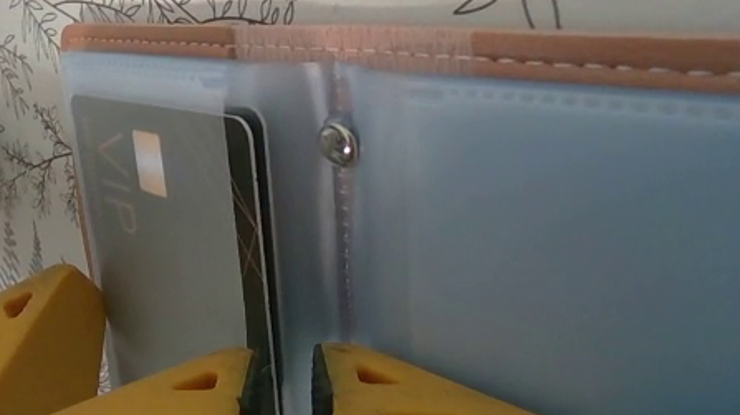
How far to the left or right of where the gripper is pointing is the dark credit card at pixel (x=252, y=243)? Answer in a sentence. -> The lateral shift required before the jaws line up with the dark credit card at pixel (x=252, y=243) is 0.2 inches left.
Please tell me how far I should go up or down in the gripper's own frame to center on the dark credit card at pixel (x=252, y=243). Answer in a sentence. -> From the hand camera's perspective, the dark credit card at pixel (x=252, y=243) is offset from the gripper centerline by 0.6 inches up.
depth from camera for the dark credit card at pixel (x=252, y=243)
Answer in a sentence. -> Seen from the camera, the dark credit card at pixel (x=252, y=243) lies at a depth of 3.8 inches.
